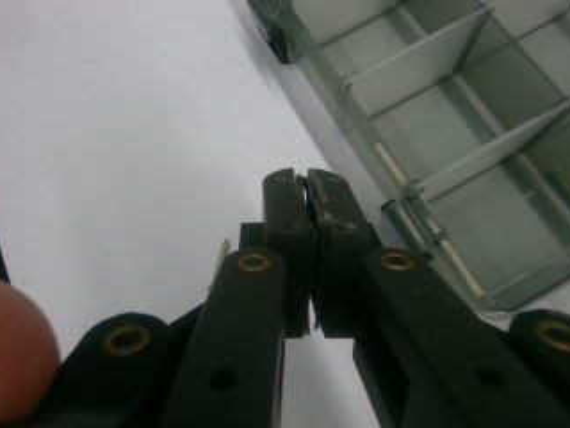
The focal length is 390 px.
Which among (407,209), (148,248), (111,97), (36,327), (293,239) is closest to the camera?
(36,327)

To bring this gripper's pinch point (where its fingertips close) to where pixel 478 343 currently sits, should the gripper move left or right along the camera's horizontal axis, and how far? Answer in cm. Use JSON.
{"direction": "right", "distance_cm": 2.2}

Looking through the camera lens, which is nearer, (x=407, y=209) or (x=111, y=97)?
(x=407, y=209)

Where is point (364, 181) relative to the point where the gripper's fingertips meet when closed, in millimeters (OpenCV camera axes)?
(31, -22, 68)

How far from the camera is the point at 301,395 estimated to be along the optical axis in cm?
16.0

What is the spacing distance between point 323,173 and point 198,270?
89 mm

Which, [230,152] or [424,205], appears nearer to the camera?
[424,205]

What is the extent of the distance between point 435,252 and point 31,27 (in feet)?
0.838

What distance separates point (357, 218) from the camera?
8.6 centimetres

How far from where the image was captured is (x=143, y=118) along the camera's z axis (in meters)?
0.201

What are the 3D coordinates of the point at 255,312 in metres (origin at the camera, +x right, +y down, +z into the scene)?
(-0.005, 0.016, 0.062)

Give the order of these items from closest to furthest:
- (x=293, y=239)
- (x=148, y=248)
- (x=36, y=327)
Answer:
(x=36, y=327)
(x=293, y=239)
(x=148, y=248)

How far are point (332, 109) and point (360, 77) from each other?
30mm

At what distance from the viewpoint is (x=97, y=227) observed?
0.189 m

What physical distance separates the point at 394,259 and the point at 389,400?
2.6 centimetres

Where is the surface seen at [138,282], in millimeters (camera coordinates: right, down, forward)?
(-69, 32, 180)

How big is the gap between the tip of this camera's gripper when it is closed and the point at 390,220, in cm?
4.9

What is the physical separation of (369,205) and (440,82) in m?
0.070

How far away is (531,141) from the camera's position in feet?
0.530

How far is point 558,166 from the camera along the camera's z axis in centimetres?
16.0

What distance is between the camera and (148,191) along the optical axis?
0.626 feet

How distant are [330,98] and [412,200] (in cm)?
6.3

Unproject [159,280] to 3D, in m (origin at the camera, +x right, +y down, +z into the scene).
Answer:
(-0.059, 0.031, 0.179)

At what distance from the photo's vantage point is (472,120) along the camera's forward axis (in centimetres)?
18.2

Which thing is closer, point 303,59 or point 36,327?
point 36,327

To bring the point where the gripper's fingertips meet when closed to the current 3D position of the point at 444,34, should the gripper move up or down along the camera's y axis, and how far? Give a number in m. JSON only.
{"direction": "up", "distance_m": 0.076}

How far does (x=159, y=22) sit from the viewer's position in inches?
8.47
